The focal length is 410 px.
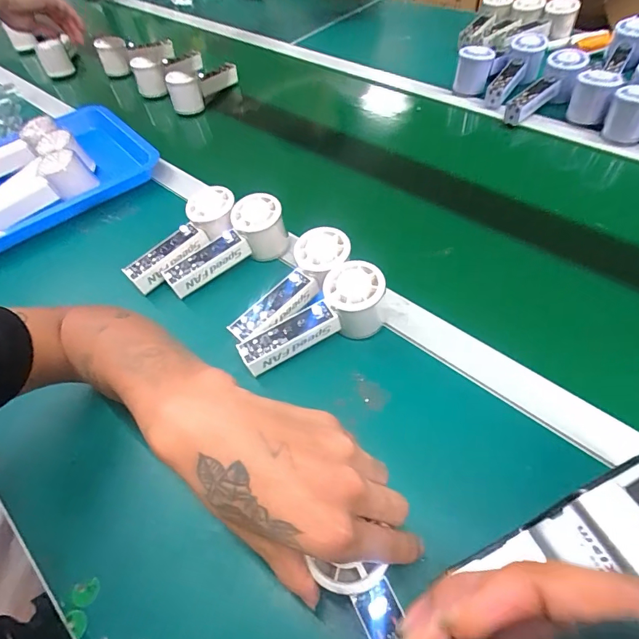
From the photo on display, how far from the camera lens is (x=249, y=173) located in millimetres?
810

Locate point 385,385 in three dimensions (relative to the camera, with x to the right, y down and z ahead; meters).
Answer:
(0.062, 0.062, 0.387)

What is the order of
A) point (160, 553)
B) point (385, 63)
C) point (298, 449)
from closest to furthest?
point (298, 449) < point (160, 553) < point (385, 63)

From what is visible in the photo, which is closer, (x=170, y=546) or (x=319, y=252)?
(x=170, y=546)

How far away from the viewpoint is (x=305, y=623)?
0.922 ft

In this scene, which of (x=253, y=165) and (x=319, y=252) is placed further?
(x=253, y=165)

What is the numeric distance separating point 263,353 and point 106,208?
378 mm

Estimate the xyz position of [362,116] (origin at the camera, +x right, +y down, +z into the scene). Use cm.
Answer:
(9.9, -46.6, 94.6)

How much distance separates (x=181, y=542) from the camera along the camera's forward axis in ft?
1.04

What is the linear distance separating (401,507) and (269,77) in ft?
3.64

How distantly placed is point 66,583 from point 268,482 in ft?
0.74

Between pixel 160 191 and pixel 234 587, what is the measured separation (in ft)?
1.74

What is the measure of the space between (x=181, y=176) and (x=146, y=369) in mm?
475

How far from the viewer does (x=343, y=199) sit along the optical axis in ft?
2.37

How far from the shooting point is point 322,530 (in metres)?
0.20

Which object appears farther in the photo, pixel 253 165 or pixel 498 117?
pixel 253 165

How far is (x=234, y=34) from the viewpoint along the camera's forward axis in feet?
3.38

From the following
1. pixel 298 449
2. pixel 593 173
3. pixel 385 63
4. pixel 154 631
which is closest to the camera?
pixel 298 449

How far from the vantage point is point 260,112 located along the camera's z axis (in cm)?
76.9

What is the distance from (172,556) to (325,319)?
0.745 ft

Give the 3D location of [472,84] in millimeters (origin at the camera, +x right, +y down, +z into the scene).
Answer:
(281, -433, 759)

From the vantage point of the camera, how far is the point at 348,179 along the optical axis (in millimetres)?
682

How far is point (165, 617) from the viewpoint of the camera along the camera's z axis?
28.9 cm
